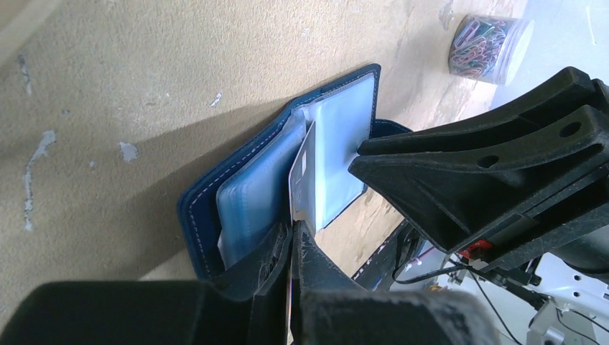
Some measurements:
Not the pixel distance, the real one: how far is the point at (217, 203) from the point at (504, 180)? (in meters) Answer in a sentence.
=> The Euclidean distance from the point at (217, 203) to the point at (504, 180) measures 0.131 m.
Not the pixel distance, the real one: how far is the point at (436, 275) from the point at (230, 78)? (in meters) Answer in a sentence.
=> The Euclidean distance from the point at (436, 275) to the point at (230, 78) measures 0.501 m.
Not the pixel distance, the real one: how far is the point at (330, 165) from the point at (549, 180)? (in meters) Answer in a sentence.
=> The Euclidean distance from the point at (330, 165) to the point at (549, 180) measures 0.109 m.
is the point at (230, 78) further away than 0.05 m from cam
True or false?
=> True
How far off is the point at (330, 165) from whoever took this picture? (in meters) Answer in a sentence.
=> Along the camera's viewing axis, the point at (330, 165) is 0.192 m out.
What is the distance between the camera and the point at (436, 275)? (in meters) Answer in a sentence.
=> Measured from the camera, the point at (436, 275) is 0.509 m away.
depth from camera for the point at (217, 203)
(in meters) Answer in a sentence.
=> The picture puts the point at (217, 203) at a depth of 0.112 m.
